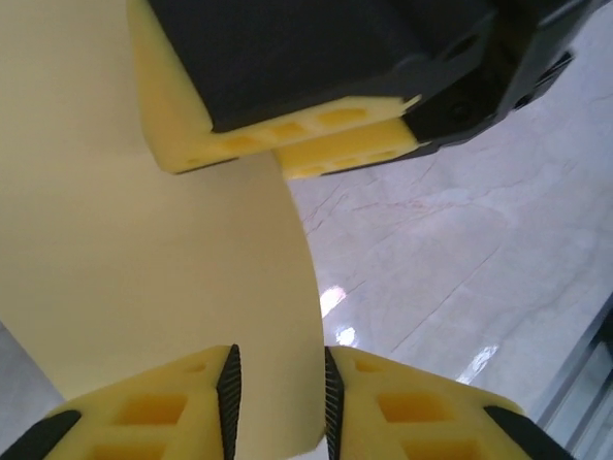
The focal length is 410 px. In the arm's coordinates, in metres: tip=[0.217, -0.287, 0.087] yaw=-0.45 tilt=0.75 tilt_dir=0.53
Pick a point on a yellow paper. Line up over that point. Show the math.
Yellow paper: at (119, 266)
Spot straight below the gripper: (199, 331)
Error right in the image ≈ -0.029 m
Error up in the image ≈ 0.024 m
Image right, in the arm's axes = (cos(yaw), sin(yaw)) = (cos(-0.45), sin(-0.45)) = (0.900, -0.435)
Image up, in the arm's axes = (-sin(yaw), cos(yaw)) = (0.435, 0.900)
Move = error right · image right + error up · image up = -0.029 · (0.900, -0.435) + 0.024 · (0.435, 0.900) = (-0.016, 0.034) m
New position = tip + move = (0.217, -0.287) + (-0.016, 0.034) = (0.201, -0.253) m
Length of the move = √((-0.016)² + 0.034²) = 0.038 m
Lined up before the move (within 0.02 m)? 0.038 ≥ 0.02, so no
